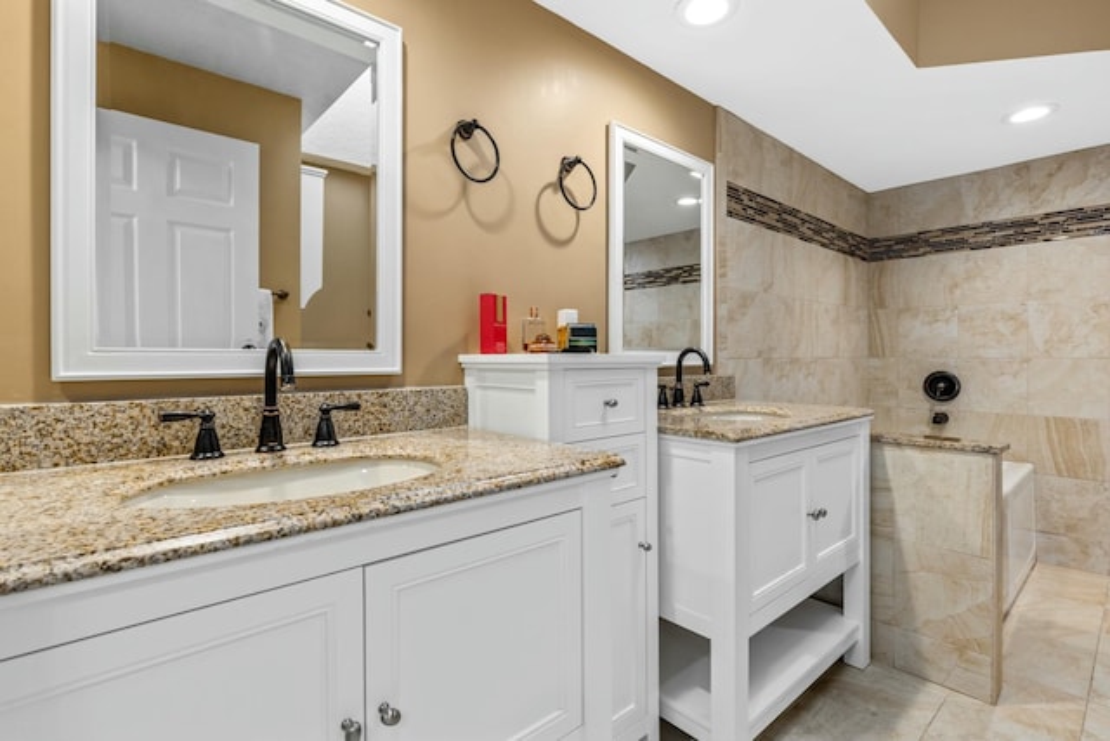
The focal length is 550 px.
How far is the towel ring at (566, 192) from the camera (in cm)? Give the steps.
Edges: (577, 155), (578, 212)
Physical span ≈ 19.1 cm
Span in the image = √((578 − 577)² + (212 − 155)²) = 57 px
Distance = focal length × physical span ÷ span in the image = 550 × 19.1 ÷ 57 = 184.3 cm
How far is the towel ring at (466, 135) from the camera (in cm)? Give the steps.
Edges: (474, 118), (474, 183)
Physical span ≈ 18.9 cm
Span in the image = 183 − 118 = 65 px
Distance = focal length × physical span ÷ span in the image = 550 × 18.9 ÷ 65 = 159.9 cm
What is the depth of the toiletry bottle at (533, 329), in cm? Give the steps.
Edges: (536, 306), (540, 345)
Physical span ≈ 12.4 cm
Span in the image = √((540 − 536)² + (345 − 306)²) = 39 px
Distance = focal length × physical span ÷ span in the image = 550 × 12.4 ÷ 39 = 174.9 cm
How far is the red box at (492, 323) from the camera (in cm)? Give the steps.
Edges: (493, 293), (492, 354)
Physical span ≈ 17.8 cm
Span in the image = √((493 − 492)² + (354 − 293)²) = 61 px
Distance = focal length × physical span ÷ span in the image = 550 × 17.8 ÷ 61 = 160.5 cm
